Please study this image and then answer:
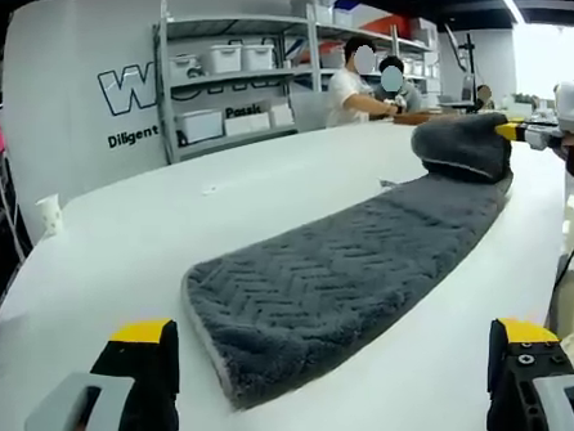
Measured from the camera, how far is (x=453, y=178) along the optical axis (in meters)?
0.40

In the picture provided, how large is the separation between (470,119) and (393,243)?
294 millimetres

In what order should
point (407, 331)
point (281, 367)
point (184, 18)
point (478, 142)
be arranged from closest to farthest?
point (281, 367), point (407, 331), point (478, 142), point (184, 18)

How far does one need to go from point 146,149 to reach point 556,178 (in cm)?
290.3

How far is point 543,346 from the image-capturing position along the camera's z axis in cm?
5.5

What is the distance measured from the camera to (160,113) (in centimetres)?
239.1

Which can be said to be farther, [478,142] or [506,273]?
[478,142]

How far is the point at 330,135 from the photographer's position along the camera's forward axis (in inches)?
46.03

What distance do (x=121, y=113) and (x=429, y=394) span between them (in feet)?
9.40

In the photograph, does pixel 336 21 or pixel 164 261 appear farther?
pixel 336 21

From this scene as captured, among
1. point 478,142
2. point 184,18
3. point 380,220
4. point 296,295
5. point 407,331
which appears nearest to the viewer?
point 407,331

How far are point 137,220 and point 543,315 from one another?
1.957ft

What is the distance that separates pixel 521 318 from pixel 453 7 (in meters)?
5.93

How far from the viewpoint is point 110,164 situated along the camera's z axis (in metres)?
2.21

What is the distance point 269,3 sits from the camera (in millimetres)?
2639

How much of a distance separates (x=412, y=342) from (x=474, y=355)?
4.4 centimetres

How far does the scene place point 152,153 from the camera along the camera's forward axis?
2.46m

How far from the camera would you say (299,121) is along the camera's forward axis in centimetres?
196.7

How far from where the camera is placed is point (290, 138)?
125.9 centimetres

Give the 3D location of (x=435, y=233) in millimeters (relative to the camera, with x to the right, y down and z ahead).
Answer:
(153, 20, 253)

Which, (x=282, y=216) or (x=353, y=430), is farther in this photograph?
(x=282, y=216)

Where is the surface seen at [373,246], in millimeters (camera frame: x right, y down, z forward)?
(84, 31, 257)

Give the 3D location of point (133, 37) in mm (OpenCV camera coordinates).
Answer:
(-1626, -1695, 1967)
